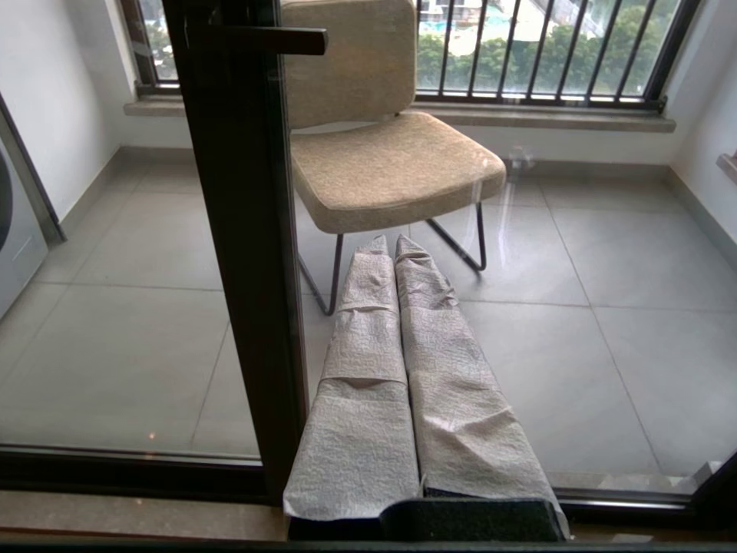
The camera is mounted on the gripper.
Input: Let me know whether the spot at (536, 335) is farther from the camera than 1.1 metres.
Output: Yes
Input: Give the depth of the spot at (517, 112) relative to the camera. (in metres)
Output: About 2.060 metres
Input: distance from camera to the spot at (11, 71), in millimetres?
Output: About 1510 millimetres
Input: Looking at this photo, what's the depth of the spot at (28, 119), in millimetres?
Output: About 1584 millimetres
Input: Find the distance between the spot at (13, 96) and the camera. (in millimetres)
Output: About 1515 millimetres
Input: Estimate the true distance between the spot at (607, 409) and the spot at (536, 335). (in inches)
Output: About 11.4 inches
